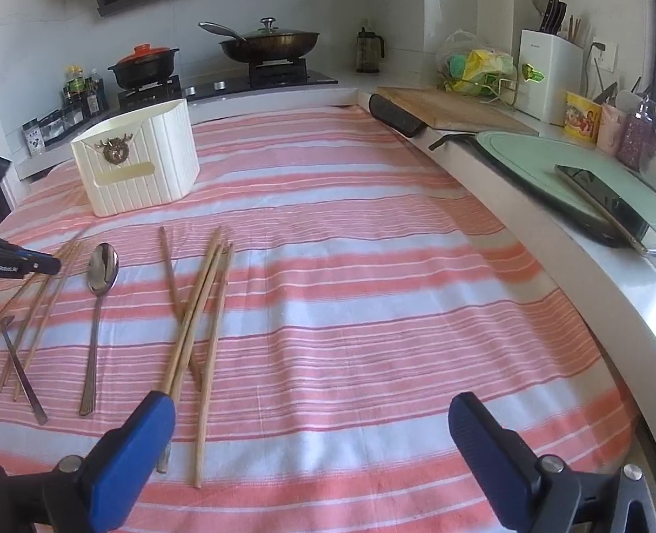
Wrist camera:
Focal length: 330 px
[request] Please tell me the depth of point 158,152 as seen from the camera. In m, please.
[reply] 0.366
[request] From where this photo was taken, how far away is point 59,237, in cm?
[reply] 36.6
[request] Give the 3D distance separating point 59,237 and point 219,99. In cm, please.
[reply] 55.9
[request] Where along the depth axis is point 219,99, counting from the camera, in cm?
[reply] 75.1
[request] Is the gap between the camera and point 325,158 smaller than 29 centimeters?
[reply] No
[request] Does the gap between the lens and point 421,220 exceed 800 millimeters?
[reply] No
